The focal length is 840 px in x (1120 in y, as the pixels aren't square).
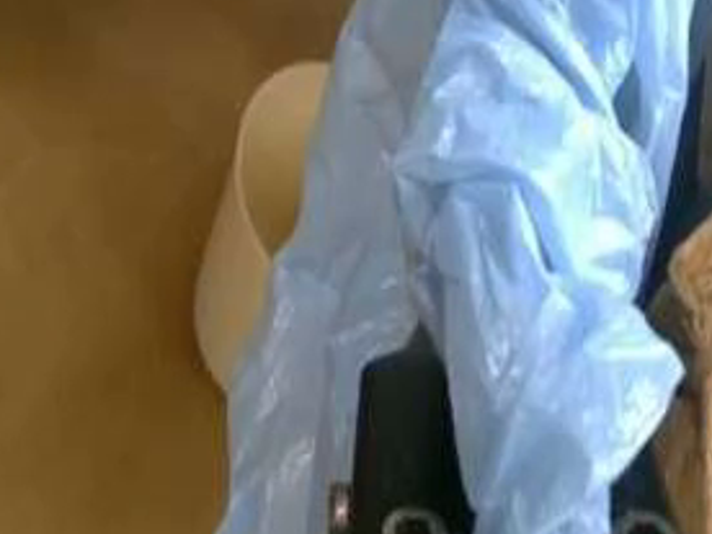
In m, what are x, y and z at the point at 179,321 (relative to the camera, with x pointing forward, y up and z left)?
(0.981, -0.048, 0.202)

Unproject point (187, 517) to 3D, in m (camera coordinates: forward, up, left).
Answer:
(0.905, -0.203, 0.180)

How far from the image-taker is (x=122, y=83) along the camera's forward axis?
1.059m

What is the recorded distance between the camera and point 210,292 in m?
0.895

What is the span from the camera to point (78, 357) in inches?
36.20

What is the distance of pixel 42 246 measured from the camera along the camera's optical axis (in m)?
0.944

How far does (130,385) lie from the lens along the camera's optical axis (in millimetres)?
932

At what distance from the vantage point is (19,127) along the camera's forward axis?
98.0 cm

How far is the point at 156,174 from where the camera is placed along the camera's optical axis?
1036 millimetres

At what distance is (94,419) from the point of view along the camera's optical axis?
904 mm

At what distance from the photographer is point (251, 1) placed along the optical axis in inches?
47.03
